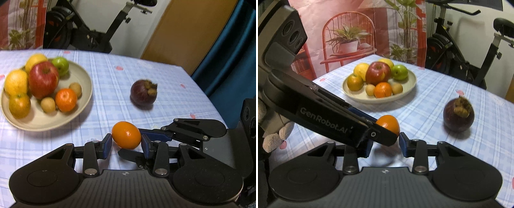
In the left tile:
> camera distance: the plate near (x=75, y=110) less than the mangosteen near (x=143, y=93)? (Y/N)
Y
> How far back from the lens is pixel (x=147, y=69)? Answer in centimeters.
around 40.5 centimeters
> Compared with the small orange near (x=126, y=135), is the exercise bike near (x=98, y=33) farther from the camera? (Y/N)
Y
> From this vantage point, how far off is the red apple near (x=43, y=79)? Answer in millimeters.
around 152 millimeters
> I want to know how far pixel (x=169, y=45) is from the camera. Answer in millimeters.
around 527 millimeters
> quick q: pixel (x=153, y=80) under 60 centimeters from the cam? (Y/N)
Y
